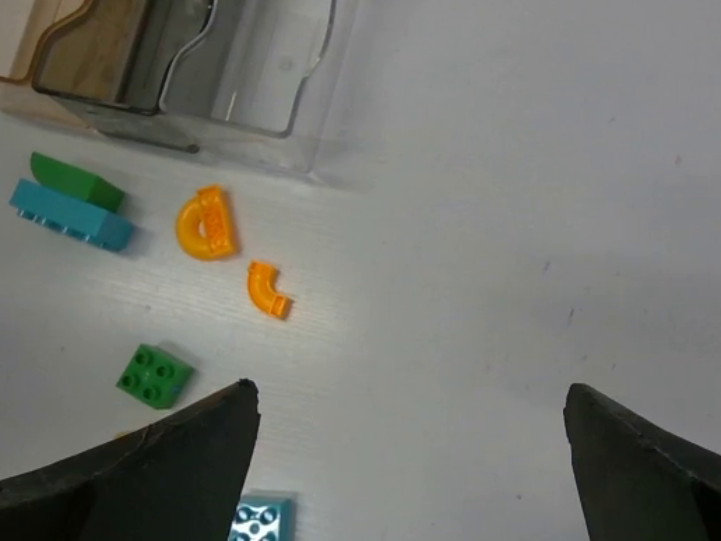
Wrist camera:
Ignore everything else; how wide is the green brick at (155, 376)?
The green brick at (155, 376): about 3.7 cm.

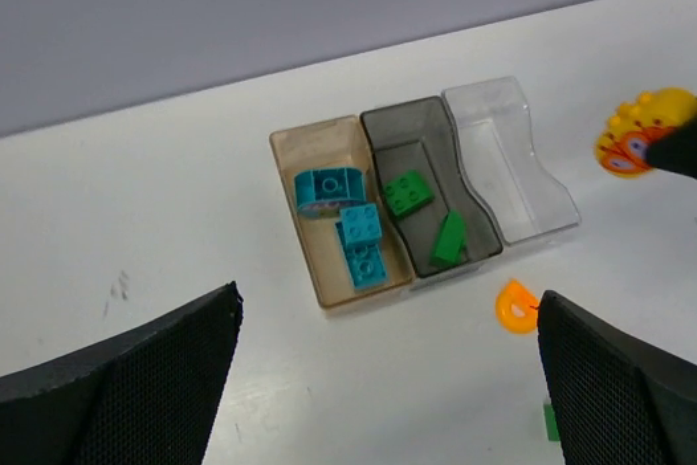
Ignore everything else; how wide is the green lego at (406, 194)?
The green lego at (406, 194): about 4.3 cm.

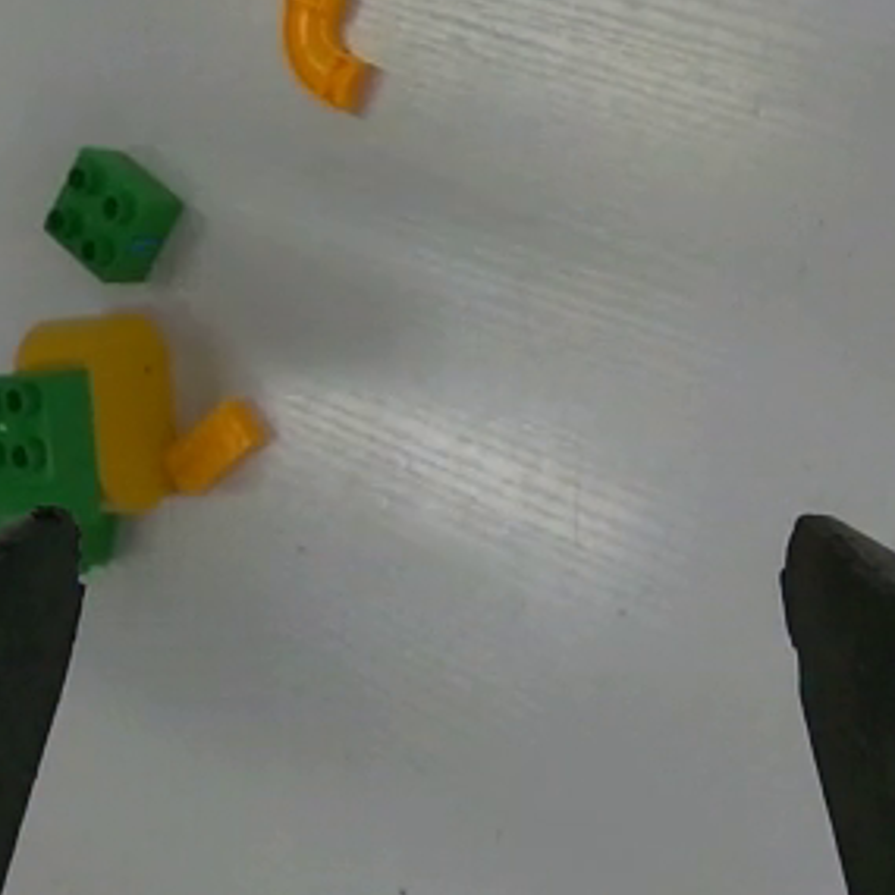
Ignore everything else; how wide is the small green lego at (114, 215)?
The small green lego at (114, 215): about 3.6 cm.

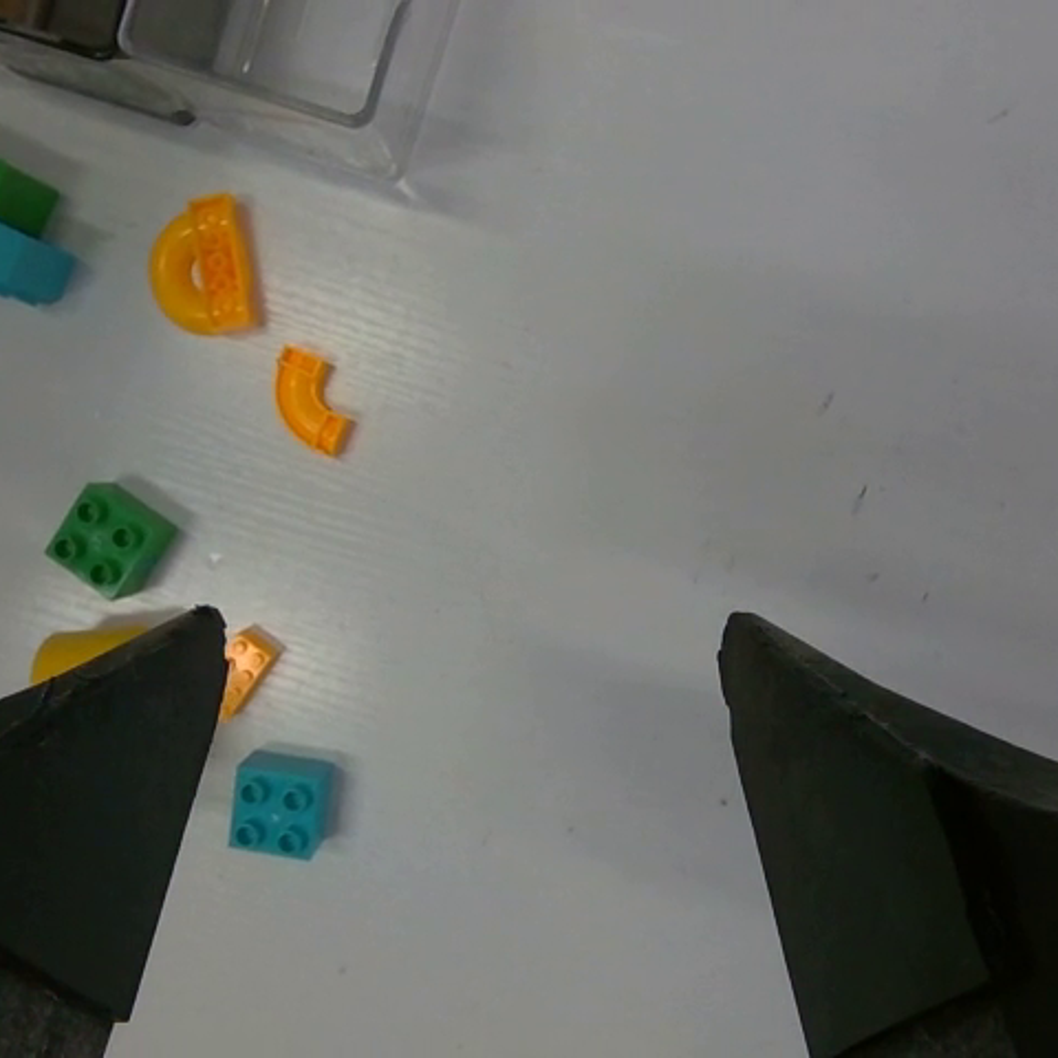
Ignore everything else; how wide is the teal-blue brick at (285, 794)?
The teal-blue brick at (285, 794): about 3.5 cm.

